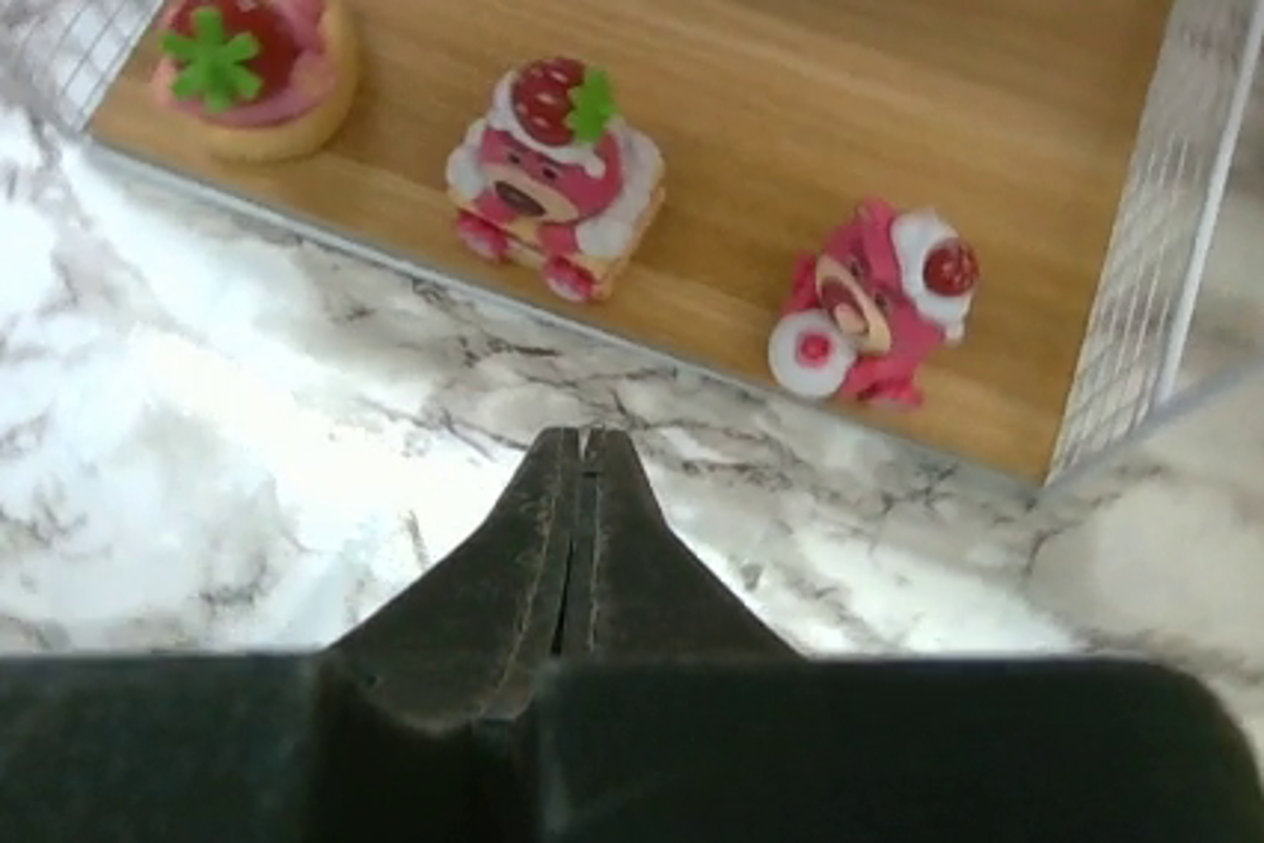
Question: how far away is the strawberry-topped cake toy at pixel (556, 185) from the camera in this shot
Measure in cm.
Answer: 28.4

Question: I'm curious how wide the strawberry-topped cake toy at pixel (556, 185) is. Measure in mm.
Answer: 50

